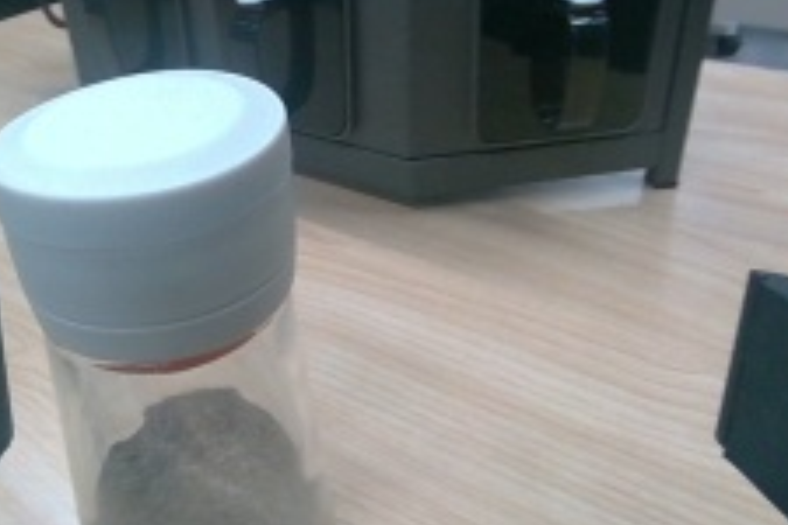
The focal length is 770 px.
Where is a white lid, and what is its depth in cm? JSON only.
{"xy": [138, 169], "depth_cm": 13.6}
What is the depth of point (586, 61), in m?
0.335
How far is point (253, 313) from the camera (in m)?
0.153
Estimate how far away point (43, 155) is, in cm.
14.3
